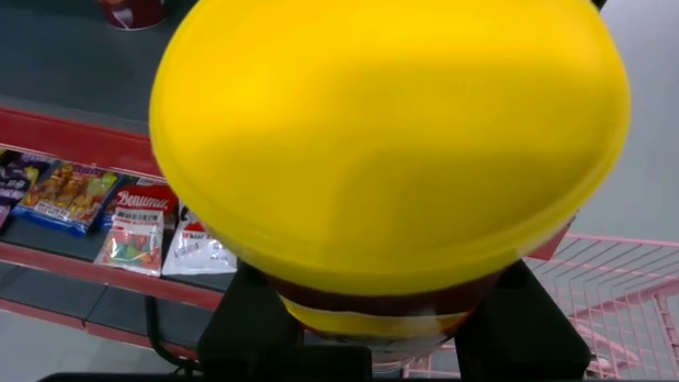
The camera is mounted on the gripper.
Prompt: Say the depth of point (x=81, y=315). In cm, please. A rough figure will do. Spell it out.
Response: One hundred one centimetres

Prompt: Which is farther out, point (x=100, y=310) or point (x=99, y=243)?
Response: Point (x=100, y=310)

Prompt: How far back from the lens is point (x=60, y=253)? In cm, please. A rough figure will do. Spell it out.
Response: Sixty-eight centimetres

